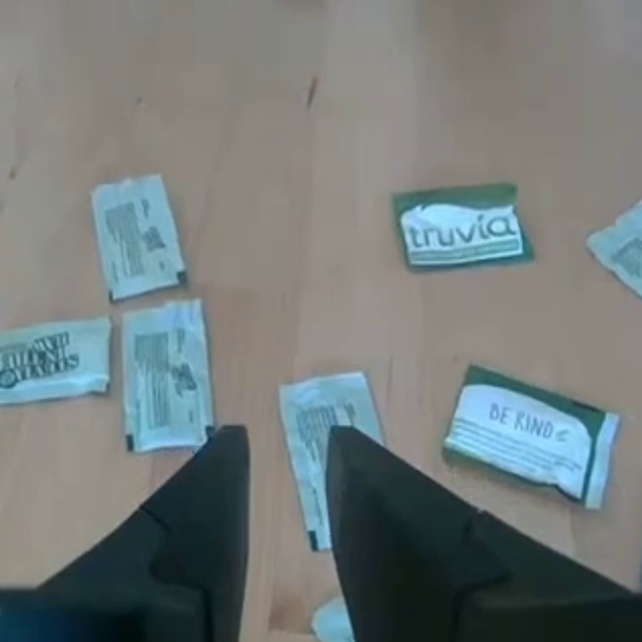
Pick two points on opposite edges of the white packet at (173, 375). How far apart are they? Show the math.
True span ≈ 3.2 cm
Opposite edges: (125, 379), (210, 372)
Span in pixels = √((210 - 125)² + (379 - 372)²) = 85 px
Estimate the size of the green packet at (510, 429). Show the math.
True span ≈ 5.2 cm
Opposite edges: (456, 410), (609, 463)
Span in pixels = √((609 - 456)² + (463 - 410)²) = 162 px
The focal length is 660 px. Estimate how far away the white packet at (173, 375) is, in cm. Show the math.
Distance = focal length × true span / span in pixels = 660 × 3.2 / 85 = 24.8 cm
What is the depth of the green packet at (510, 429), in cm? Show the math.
Distance = focal length × true span / span in pixels = 660 × 5.2 / 162 = 21.2 cm
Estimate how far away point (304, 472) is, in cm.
22.7
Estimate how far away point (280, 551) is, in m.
0.215
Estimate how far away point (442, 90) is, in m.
0.324
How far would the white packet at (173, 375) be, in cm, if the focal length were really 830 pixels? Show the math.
Distance = focal length × true span / span in pixels = 830 × 3.2 / 85 = 31.2 cm
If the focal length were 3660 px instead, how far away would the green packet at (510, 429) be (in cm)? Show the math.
Distance = focal length × true span / span in pixels = 3660 × 5.2 / 162 = 117.5 cm
